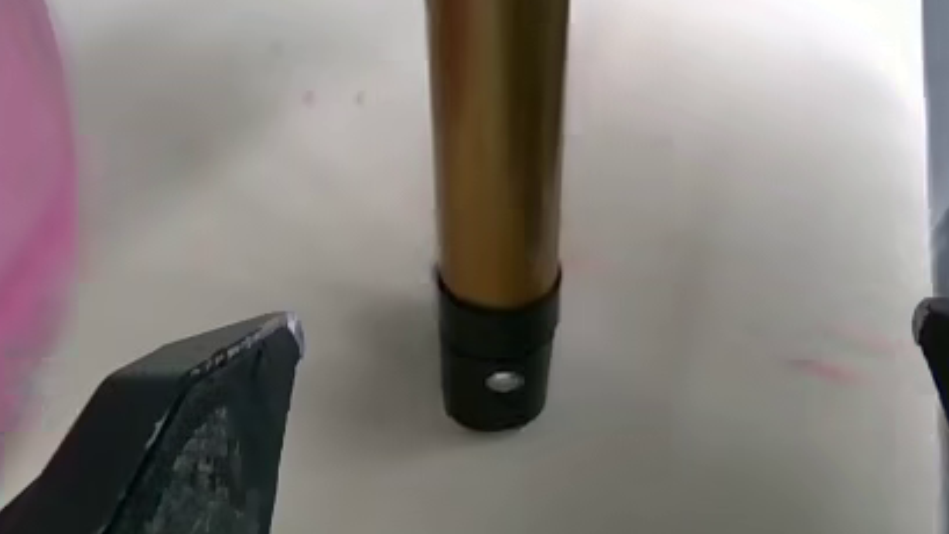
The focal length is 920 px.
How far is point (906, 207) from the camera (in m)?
0.372
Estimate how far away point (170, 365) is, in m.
0.077
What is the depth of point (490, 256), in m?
0.190
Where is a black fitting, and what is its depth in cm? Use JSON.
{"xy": [495, 349], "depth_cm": 20.5}
